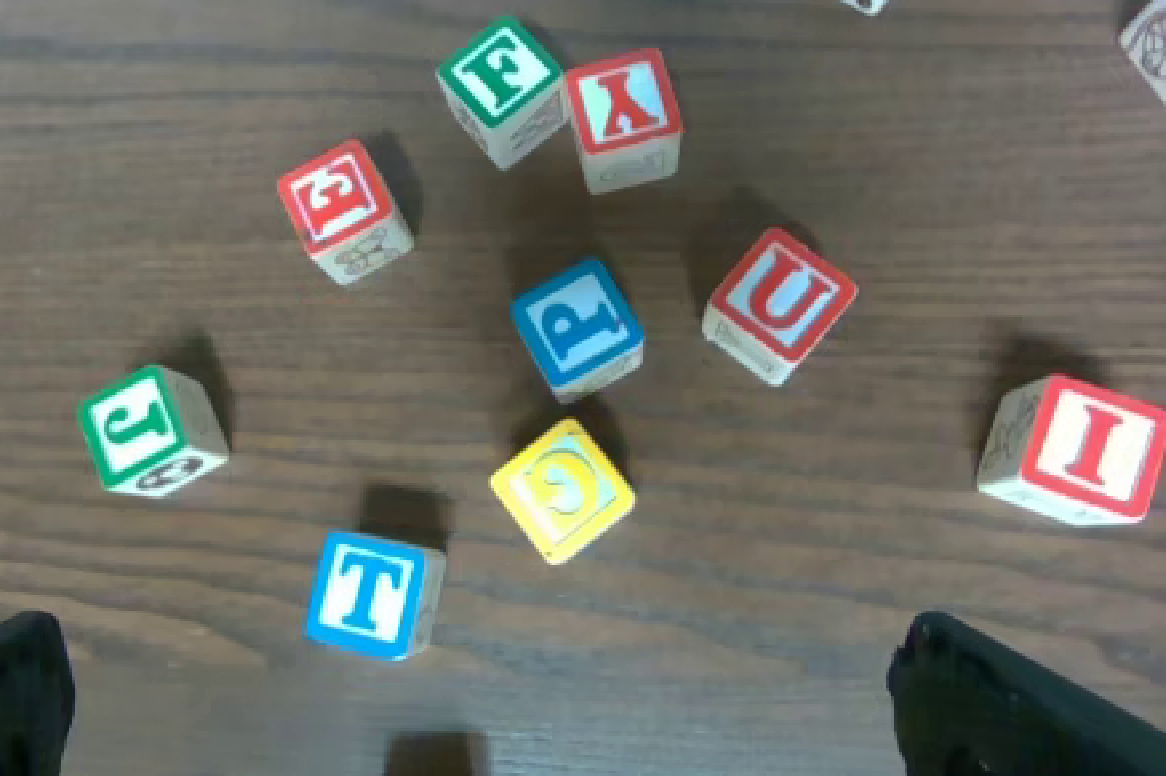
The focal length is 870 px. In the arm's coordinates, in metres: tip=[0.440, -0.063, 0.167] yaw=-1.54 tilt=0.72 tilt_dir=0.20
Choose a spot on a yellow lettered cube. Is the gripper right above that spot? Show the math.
Yellow lettered cube: at (564, 492)
Going straight down, the gripper lands at: (551, 615)
Error right in the picture ~ 0.006 m
Error up in the picture ~ 0.034 m
Picture right, in the arm's axes = (cos(yaw), sin(yaw)) = (cos(-1.54), sin(-1.54)) = (0.031, -1.000)
Picture up, in the arm's axes = (-sin(yaw), cos(yaw)) = (1.000, 0.031)
Move = error right * picture right + error up * picture up = 0.006 * (0.031, -1.000) + 0.034 * (1.000, 0.031) = (0.034, -0.005) m
Goal = tip + move = (0.440, -0.063) + (0.034, -0.005) = (0.474, -0.068) m
Length of the move = sqrt(0.034**2 + (-0.005)**2) = 0.034 m
Lined up (within 0.02 m)? 0.034 >= 0.02, so no
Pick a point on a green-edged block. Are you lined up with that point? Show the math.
Green-edged block: at (150, 422)
Going straight down, the gripper lands at: (551, 615)
Error right in the picture ~ -0.118 m
Error up in the picture ~ 0.055 m
Picture right, in the arm's axes = (cos(yaw), sin(yaw)) = (cos(-1.54), sin(-1.54)) = (0.031, -1.000)
Picture up, in the arm's axes = (-sin(yaw), cos(yaw)) = (1.000, 0.031)
Move = error right * picture right + error up * picture up = -0.118 * (0.031, -1.000) + 0.055 * (1.000, 0.031) = (0.051, 0.120) m
Goal = tip + move = (0.440, -0.063) + (0.051, 0.120) = (0.491, 0.057) m
Length of the move = sqrt(0.051**2 + 0.120**2) = 0.130 m
Lined up (within 0.02 m)? 0.130 >= 0.02, so no
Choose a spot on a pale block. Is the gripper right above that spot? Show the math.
Pale block: at (1073, 454)
Going straight down, the gripper lands at: (551, 615)
Error right in the picture ~ 0.135 m
Error up in the picture ~ 0.042 m
Picture right, in the arm's axes = (cos(yaw), sin(yaw)) = (cos(-1.54), sin(-1.54)) = (0.031, -1.000)
Picture up, in the arm's axes = (-sin(yaw), cos(yaw)) = (1.000, 0.031)
Move = error right * picture right + error up * picture up = 0.135 * (0.031, -1.000) + 0.042 * (1.000, 0.031) = (0.046, -0.134) m
Goal = tip + move = (0.440, -0.063) + (0.046, -0.134) = (0.486, -0.197) m
Length of the move = sqrt(0.046**2 + (-0.134)**2) = 0.142 m
Lined up (within 0.02 m)? 0.142 >= 0.02, so no
